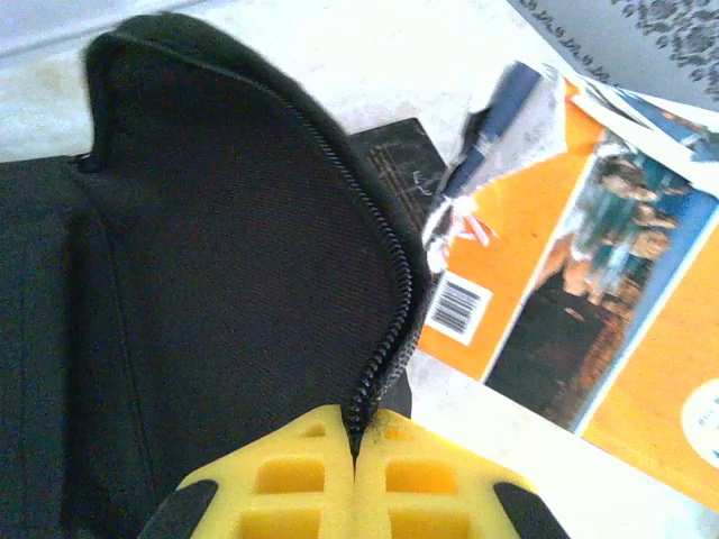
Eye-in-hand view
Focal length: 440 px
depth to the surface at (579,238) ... 20.6 cm
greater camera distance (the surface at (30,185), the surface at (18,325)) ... the surface at (30,185)
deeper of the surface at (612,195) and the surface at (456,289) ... the surface at (456,289)
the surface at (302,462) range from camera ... 7.1 cm
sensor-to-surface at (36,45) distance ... 43.1 cm
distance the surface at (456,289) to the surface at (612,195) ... 8.7 cm
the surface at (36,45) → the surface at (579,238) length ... 51.8 cm
